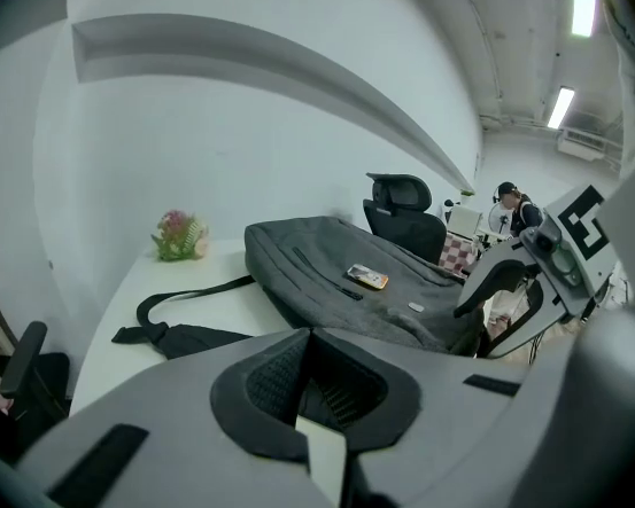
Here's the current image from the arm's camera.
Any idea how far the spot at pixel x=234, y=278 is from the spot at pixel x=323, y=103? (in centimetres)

87.0cm

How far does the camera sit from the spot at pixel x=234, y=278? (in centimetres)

31.4cm

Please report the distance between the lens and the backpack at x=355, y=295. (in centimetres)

25.3cm

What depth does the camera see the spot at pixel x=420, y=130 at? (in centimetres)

100.8cm

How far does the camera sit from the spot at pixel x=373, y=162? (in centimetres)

101.4cm

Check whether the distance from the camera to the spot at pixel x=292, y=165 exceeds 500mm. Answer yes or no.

yes

